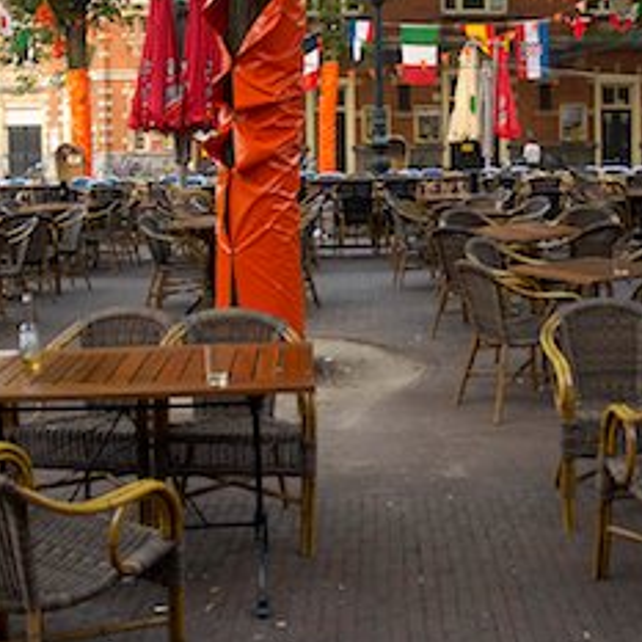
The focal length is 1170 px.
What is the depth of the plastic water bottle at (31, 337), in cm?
435.9
